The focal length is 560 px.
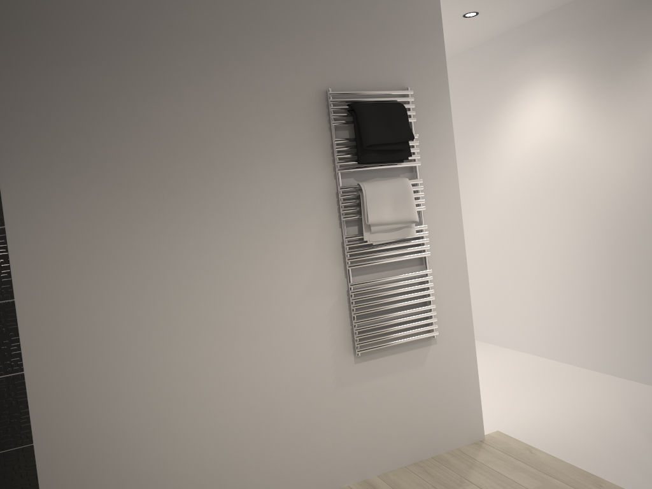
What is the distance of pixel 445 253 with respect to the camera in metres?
2.97

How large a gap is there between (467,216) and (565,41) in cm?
169

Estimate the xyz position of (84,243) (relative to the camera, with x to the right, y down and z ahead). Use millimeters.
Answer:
(-964, 70, 2252)

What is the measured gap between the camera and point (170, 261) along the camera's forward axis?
239cm

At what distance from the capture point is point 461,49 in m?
4.72

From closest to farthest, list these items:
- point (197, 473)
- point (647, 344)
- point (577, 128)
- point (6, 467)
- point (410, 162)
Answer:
1. point (6, 467)
2. point (197, 473)
3. point (410, 162)
4. point (647, 344)
5. point (577, 128)

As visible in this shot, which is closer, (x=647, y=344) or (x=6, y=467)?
(x=6, y=467)

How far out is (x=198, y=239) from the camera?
2.44 meters

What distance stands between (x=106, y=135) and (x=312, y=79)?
97cm

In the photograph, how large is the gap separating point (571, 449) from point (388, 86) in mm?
2049

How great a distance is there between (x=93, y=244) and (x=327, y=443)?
1402 mm

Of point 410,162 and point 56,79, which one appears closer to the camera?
point 56,79

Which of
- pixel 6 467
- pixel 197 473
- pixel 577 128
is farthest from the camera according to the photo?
pixel 577 128

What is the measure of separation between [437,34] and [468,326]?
1.56 metres

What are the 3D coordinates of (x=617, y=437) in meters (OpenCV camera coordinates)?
(1.51, 1.09, 2.92)

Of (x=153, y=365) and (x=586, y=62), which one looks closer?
(x=153, y=365)

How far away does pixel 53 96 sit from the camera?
87.2 inches

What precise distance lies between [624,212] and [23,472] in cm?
353

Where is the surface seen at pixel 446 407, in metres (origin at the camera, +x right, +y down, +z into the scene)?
(0.63, 0.95, 2.96)

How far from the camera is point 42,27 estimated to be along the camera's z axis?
2200mm

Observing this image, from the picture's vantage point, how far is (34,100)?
2.19 metres

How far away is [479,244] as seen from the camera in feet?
16.1

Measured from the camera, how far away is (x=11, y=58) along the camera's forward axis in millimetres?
2156
